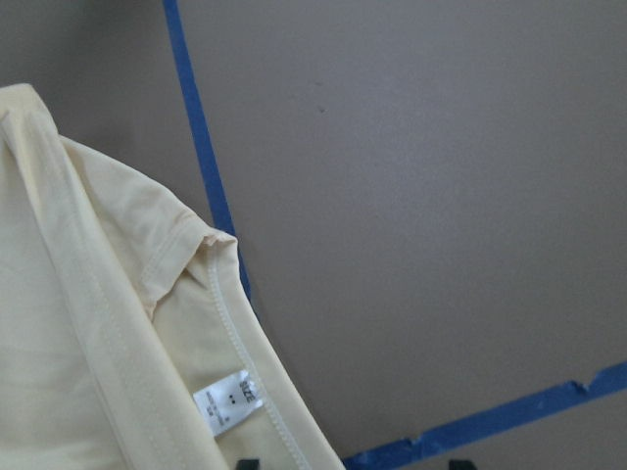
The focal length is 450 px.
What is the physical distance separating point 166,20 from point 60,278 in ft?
0.644

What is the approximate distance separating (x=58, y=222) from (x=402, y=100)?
210mm

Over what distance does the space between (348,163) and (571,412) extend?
0.521 ft

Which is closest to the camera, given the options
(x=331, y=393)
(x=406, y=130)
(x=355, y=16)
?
(x=331, y=393)

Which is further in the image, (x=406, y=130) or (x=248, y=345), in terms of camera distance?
(x=406, y=130)

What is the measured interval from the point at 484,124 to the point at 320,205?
0.337 feet

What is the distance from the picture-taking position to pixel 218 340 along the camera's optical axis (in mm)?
219

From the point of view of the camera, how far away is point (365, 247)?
9.13 inches

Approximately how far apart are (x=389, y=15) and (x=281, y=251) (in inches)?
7.01

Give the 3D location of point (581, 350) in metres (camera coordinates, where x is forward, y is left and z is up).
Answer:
(0.198, -0.117, -0.051)

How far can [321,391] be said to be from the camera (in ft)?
0.671

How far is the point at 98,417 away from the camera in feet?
0.701

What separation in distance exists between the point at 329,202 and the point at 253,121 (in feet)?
0.244

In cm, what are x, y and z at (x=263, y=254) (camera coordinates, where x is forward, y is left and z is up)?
(23.8, 2.7, -1.1)

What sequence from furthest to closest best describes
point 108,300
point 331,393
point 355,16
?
1. point 355,16
2. point 108,300
3. point 331,393

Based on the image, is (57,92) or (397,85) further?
(57,92)

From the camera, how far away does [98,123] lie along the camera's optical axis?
0.290 metres

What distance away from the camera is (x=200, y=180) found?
26.3cm

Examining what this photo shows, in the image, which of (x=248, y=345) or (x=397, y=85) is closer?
(x=248, y=345)

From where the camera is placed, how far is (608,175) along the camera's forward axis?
0.232 metres

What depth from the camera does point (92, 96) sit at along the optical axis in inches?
11.85

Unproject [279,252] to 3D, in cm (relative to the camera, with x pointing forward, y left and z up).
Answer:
(23.7, 1.8, -1.0)

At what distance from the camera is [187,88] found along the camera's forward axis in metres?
0.293
